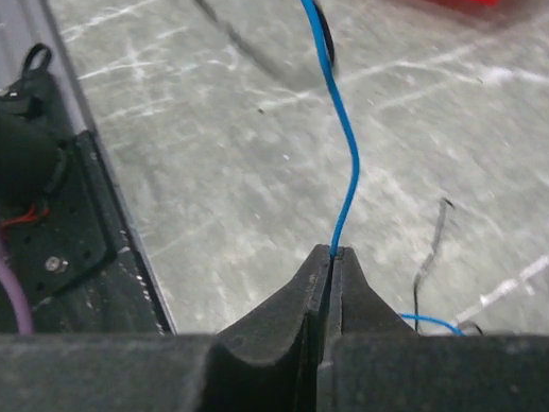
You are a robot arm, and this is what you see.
For the log: distance between the point at (462, 56) and the point at (515, 113)? (Unit: centimeters)
5 centimeters
Compute the depth of the point at (167, 407) in camera coordinates. (Unit: centimeters)
3 centimeters
How far is the point at (445, 113) located from the point at (189, 322)? (Unit: centimeters)
21 centimeters
What's the 3D distance the point at (472, 151) to the point at (241, 294)? (Unit: centimeters)
17 centimeters
What's the depth to the point at (445, 113)? (Unit: centimeters)
28 centimeters
How far does the point at (189, 322) lie from the point of view of this shot? (Unit: centimeters)
31 centimeters
Distance of the point at (462, 56) from the lens? (Unit: centimeters)
29 centimeters
